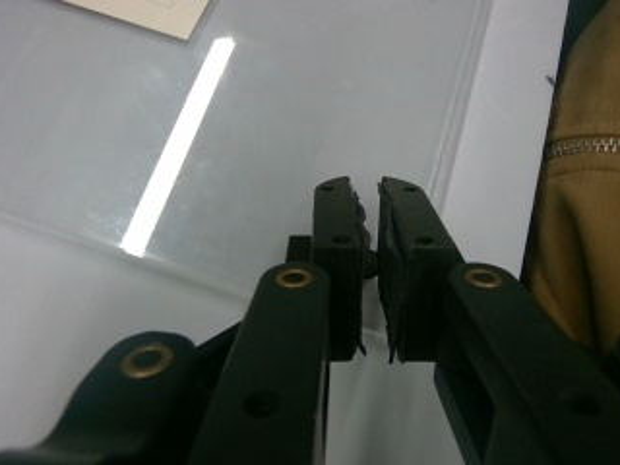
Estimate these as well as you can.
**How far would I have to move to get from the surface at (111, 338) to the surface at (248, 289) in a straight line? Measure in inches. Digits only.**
1.4

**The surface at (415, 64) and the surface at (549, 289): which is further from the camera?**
surface at (549, 289)

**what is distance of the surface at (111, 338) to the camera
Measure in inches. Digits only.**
4.3

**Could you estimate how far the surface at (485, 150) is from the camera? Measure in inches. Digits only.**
4.9

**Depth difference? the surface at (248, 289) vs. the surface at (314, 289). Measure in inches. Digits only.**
1.7

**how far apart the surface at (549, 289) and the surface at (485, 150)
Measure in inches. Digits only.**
2.7

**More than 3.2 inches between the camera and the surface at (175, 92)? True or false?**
True

